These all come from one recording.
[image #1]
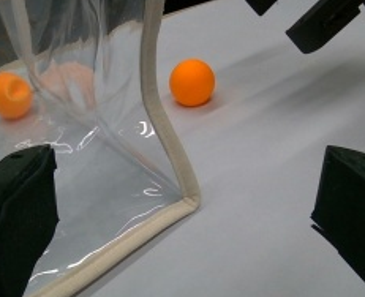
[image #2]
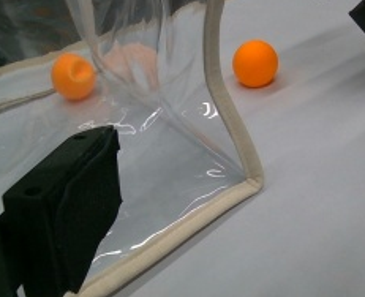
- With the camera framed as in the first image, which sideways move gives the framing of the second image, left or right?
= left
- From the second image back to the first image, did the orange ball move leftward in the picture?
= yes
